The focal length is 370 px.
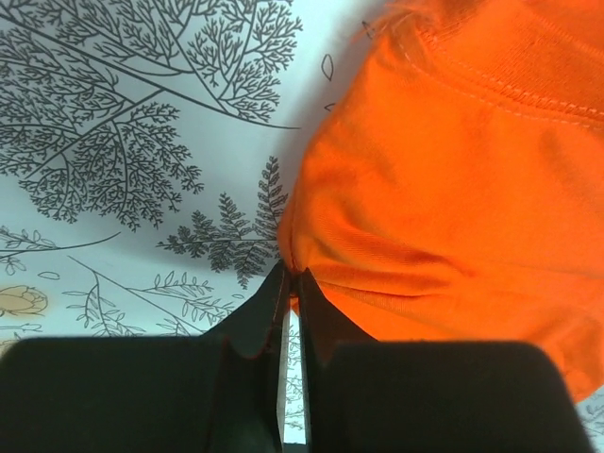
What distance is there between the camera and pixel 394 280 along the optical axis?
15.7cm

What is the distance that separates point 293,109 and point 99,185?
0.065 m

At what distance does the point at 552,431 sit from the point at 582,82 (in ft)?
0.406

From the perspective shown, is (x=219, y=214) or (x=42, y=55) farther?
(x=219, y=214)

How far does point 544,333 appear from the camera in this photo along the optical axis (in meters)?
0.202

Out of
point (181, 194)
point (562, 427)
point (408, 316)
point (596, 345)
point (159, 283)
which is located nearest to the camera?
point (562, 427)

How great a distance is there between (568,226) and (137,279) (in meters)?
0.174

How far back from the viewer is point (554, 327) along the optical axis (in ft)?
0.651

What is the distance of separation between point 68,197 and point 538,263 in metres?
0.185

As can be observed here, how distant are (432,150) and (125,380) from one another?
0.116m

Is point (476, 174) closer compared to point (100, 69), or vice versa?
point (100, 69)

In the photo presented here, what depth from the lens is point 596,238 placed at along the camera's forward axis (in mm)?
152

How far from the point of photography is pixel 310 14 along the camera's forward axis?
9.3 centimetres

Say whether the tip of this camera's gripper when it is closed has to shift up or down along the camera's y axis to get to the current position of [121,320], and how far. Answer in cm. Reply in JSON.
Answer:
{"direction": "down", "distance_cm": 2.1}

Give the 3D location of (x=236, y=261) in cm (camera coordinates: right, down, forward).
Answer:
(-2.3, 1.2, 14.4)

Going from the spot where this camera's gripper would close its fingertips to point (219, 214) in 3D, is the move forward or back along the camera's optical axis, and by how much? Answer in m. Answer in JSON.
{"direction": "back", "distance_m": 0.021}

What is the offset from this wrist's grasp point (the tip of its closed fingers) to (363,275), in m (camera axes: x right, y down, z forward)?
(0.030, 0.001, 0.004)

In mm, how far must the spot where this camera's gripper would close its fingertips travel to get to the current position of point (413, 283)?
54

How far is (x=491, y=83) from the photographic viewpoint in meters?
0.110

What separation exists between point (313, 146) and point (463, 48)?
0.050 metres

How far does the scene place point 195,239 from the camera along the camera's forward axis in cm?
13.4

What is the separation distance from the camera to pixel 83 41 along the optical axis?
9.0cm

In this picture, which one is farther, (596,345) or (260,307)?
(596,345)

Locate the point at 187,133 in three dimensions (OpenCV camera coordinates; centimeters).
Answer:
(-3.2, -2.8, 10.9)

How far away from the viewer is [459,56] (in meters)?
0.103

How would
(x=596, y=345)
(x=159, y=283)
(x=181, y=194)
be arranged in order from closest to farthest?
(x=181, y=194) → (x=159, y=283) → (x=596, y=345)

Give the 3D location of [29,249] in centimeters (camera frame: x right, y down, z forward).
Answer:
(-9.3, 0.7, 12.8)
